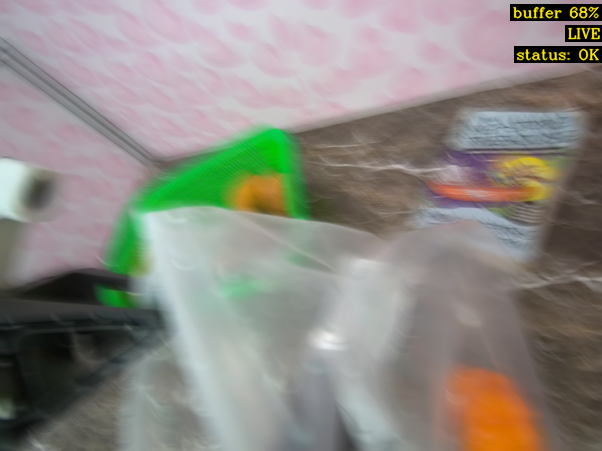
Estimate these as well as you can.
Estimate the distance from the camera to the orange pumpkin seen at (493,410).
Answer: Approximately 131 mm.
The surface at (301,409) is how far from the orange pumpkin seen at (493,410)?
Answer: Approximately 130 mm.
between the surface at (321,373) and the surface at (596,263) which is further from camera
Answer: The surface at (596,263).
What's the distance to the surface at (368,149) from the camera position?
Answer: Approximately 446 mm.
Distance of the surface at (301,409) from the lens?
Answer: Approximately 69 mm.
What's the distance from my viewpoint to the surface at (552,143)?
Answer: Approximately 286 mm.
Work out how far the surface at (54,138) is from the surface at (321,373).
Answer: Approximately 881 mm.
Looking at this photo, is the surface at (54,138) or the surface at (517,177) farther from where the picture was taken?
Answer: The surface at (54,138).
